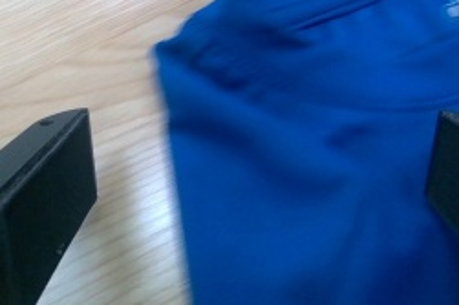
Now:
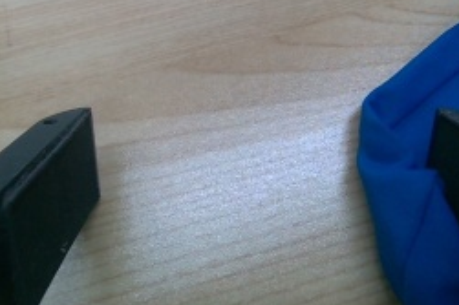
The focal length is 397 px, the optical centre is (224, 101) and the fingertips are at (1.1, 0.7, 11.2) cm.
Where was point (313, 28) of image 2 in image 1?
[23, 86]
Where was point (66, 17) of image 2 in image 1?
out of view
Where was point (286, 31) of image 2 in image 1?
out of view
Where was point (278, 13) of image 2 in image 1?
out of view
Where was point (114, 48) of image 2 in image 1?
out of view
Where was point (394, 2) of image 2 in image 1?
[110, 41]
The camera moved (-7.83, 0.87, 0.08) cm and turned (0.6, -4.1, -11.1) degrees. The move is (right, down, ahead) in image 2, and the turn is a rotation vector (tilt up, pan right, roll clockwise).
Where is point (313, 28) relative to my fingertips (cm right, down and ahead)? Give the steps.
Same point in image 1: (23, 86)
Lens distortion: small
Corrected for the turn = (23, 86) rotated by (-0.6, 4.1, 11.1) degrees = (63, 56)
Parallax in x = 63 - 313 = -250 px
Pixels from centre = 63 - 224 = -161 px
Depth = (focal length * move right - pixels from centre * move ahead) / parallax = (397 * (-7.83) - (-161) * 0.08) / (-250) = (-3108.51 - (-12.88)) / (-250) = -3095.63 / (-250) = 12.4 cm
Right of the camera = (x - centre x) * depth / focal length = (313 - 224) * 12.4 / 397 = 2.8 cm
Down from the camera = (y - centre y) * depth / focal length = (28 - 101) * 12.4 / 397 = -2.3 cm
From the fingertips = (right, down, depth) - fingertips = (2.8, -2.3, 12.4) - (1.1, 0.7, 11.2) = (1.7, -3.0, 1.2) cm
Between the fingers? no
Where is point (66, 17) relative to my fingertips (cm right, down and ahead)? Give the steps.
Same point in image 1: out of view, so can't triangulate
Depth ~ 12.6 cm
Right of the camera = (x - centre x) * depth / focal length = (66 - 224) * 12.6 / 397 = -5.0 cm
Down from the camera = (y - centre y) * depth / focal length = (17 - 101) * 12.6 / 397 = -2.7 cm
From the fingertips = (right, down, depth) - fingertips = (-5.0, -2.7, 12.6) - (1.1, 0.7, 11.2) = (-6.1, -3.4, 1.4) cm
Between the fingers? no
